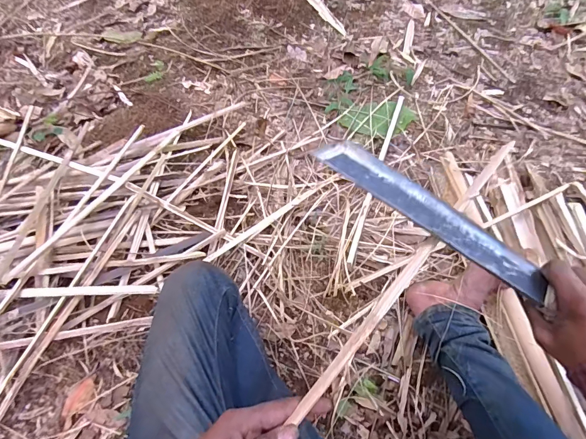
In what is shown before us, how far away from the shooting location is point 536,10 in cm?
112.7

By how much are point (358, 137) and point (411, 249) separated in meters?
0.297

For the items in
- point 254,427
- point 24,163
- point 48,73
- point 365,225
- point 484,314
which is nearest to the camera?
point 254,427

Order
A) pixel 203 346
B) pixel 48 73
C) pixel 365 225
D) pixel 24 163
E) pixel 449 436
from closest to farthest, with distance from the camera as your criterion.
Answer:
pixel 203 346, pixel 449 436, pixel 365 225, pixel 24 163, pixel 48 73

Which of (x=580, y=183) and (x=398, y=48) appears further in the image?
(x=398, y=48)

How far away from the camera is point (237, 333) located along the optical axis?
1.746 ft

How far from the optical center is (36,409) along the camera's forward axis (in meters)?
0.590

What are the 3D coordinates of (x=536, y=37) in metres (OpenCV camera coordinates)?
(0.727, -0.543, 1.067)

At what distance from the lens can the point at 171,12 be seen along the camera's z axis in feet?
3.745

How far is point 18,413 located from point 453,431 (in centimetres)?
67.3

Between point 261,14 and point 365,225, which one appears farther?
point 261,14

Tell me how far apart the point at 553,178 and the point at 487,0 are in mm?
717

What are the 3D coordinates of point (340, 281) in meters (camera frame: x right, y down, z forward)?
(0.085, 0.111, 0.669)

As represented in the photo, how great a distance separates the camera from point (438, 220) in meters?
0.343

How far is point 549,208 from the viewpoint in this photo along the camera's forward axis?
0.697m

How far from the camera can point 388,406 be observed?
584mm

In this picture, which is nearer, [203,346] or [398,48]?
[203,346]

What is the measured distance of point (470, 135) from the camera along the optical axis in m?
0.842

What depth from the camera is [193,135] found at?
0.848 m

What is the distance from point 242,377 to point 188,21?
104.9 centimetres

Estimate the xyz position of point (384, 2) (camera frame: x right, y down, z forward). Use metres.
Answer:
(0.296, -0.707, 1.153)

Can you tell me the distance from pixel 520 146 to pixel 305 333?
64.8 centimetres

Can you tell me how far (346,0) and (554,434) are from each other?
1191 millimetres
